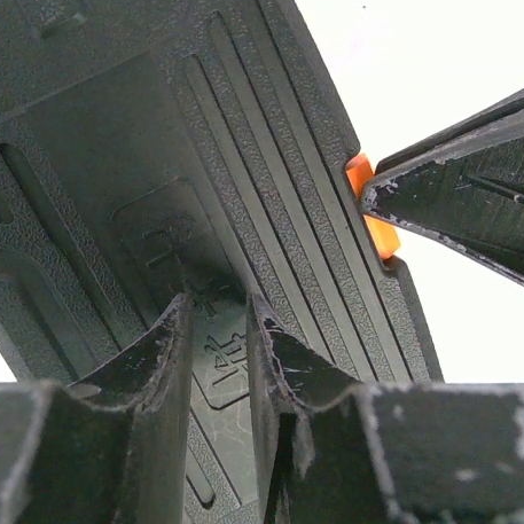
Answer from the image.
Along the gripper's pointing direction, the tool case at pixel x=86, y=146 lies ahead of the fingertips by 2.4 cm.
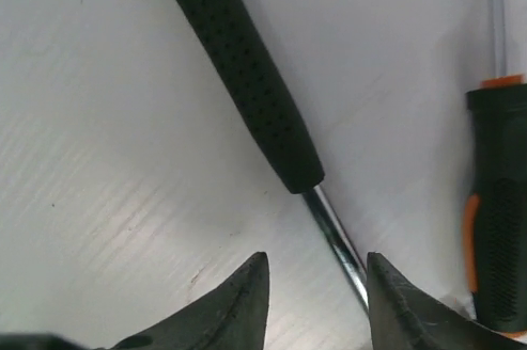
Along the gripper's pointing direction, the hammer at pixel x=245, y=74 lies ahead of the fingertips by 3.9 cm.
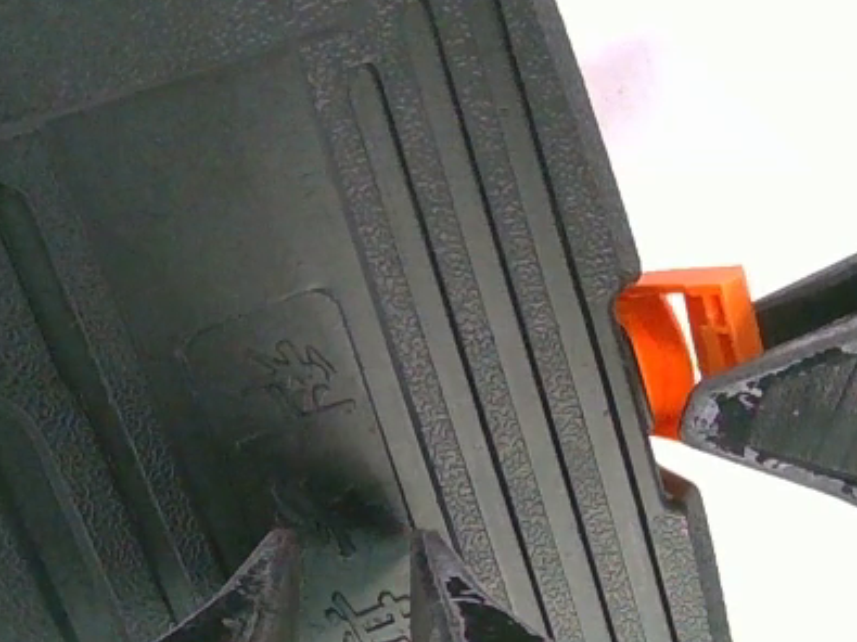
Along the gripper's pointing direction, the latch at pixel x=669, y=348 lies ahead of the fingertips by 3.1 cm.
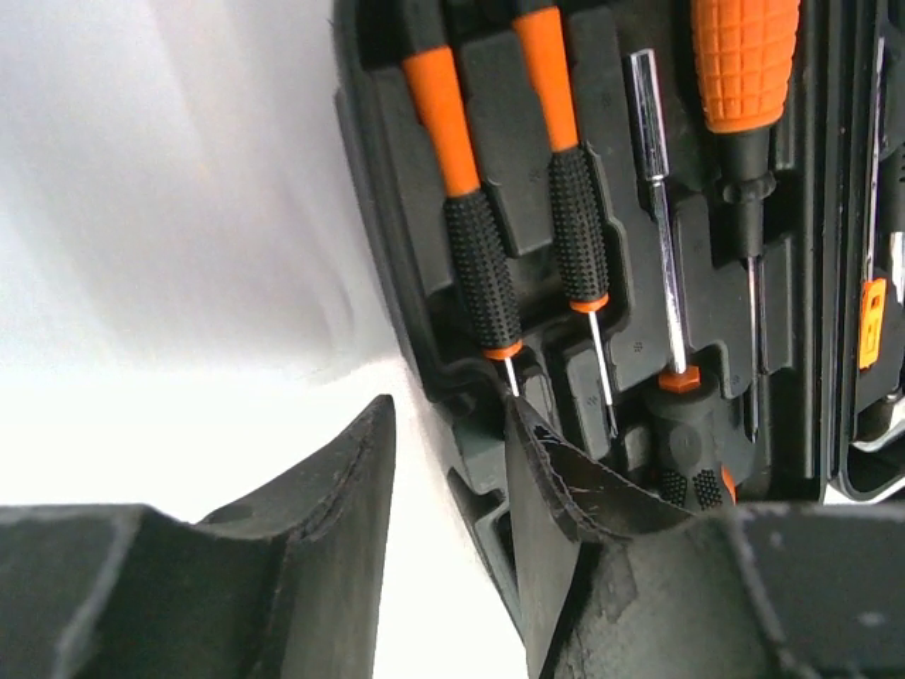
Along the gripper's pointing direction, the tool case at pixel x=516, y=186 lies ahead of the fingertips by 3.6 cm.
